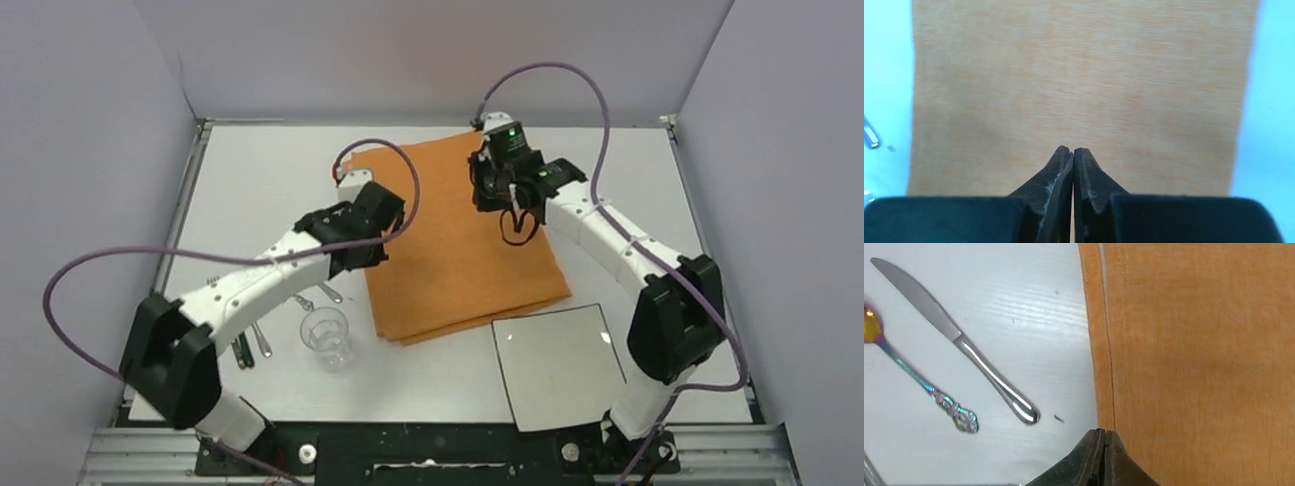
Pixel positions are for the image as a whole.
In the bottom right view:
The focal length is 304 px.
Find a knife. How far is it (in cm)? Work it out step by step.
Pixel: (956, 340)
Edge pixels: (883, 259), (1037, 422)
Apparent size = √((1037 - 883)² + (422 - 259)²) = 224 px
True size ≈ 18.6 cm
Depth = focal length × true size / apparent size = 304 × 18.6 / 224 = 25.2 cm
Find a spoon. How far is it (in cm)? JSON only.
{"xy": [921, 380], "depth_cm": 26.8}
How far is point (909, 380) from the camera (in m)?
0.268
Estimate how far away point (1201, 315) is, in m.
0.251
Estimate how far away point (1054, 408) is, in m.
0.273
